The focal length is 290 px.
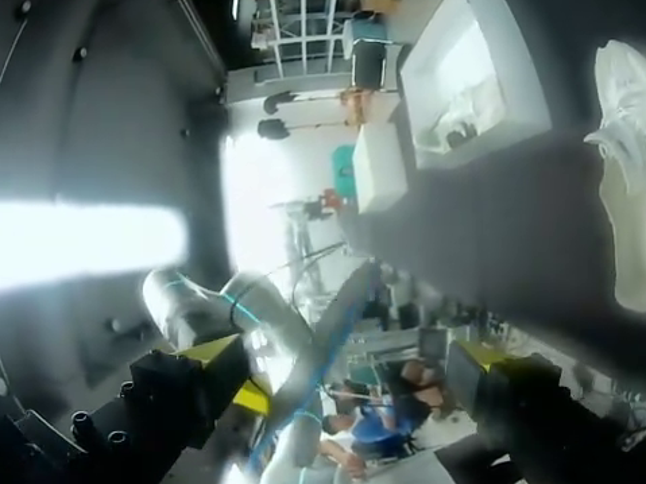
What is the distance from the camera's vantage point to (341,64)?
4.222 m

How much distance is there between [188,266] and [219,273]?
1.872 ft

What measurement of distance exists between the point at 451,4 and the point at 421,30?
2.311 m

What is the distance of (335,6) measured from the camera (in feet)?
8.926

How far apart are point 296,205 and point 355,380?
1573 mm

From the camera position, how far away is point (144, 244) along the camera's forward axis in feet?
9.541

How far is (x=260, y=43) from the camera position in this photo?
3.253 meters

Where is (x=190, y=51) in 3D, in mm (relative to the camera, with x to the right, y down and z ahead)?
(-2121, -2884, 3329)

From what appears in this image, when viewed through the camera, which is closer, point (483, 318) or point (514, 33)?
point (514, 33)

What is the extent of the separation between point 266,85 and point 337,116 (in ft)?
4.698

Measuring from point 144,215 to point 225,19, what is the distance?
3.471 meters

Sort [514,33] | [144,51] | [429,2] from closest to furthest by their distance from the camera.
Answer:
[514,33]
[429,2]
[144,51]

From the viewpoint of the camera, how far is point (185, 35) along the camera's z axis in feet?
9.838

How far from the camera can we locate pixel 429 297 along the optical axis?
99.53 inches

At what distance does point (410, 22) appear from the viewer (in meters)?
2.137

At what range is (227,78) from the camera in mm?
4494

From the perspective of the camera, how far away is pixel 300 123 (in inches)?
177.33

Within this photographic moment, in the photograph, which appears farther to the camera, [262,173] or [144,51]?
[262,173]

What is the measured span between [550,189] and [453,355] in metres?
0.410

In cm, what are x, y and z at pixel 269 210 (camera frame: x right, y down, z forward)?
(-34.0, -19.3, 176.1)

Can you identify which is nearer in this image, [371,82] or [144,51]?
[371,82]

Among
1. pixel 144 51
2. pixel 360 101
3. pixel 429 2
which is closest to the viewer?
pixel 429 2

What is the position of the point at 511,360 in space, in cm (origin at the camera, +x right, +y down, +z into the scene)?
(5.9, 3.9, 7.1)
